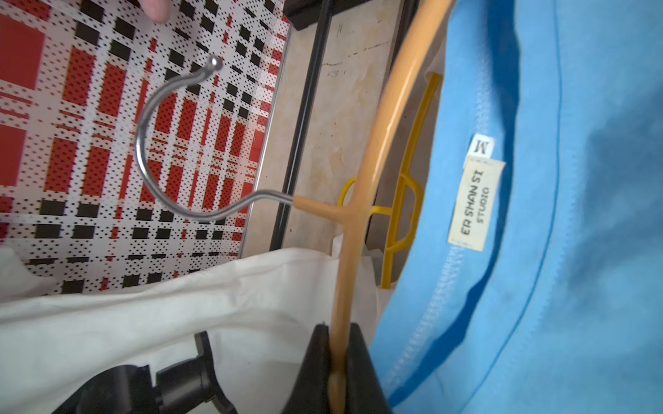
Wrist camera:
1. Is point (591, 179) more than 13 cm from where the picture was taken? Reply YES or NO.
NO
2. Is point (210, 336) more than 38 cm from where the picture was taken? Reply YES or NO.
NO
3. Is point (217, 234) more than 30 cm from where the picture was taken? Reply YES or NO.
YES
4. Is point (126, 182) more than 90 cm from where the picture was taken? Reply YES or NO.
NO
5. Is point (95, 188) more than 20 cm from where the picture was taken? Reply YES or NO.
YES
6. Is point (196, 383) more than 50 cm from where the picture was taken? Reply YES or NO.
NO
